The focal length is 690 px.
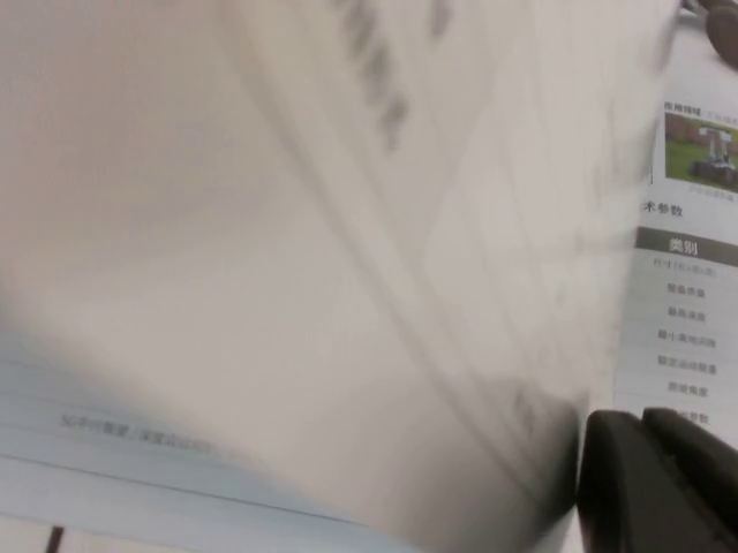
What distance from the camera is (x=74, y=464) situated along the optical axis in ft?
0.62

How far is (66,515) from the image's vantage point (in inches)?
7.24

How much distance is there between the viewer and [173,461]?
0.643 ft

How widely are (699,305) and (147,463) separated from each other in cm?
19.6

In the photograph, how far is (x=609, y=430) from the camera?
10.1 centimetres

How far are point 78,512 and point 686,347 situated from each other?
7.90 inches

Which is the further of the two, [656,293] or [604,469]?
[656,293]

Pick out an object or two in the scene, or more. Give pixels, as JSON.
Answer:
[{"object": "page", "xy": [288, 255]}]

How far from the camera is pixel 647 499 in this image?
0.272 feet

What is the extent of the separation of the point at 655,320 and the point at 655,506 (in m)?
0.18

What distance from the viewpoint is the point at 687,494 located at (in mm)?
84

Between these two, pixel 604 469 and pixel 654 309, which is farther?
pixel 654 309

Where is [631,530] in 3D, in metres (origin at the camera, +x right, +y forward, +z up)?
(0.029, 0.077, -0.027)

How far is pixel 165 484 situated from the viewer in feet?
0.63

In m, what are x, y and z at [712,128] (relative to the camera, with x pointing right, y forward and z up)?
(0.147, 0.297, 0.067)

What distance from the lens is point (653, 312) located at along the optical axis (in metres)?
0.25
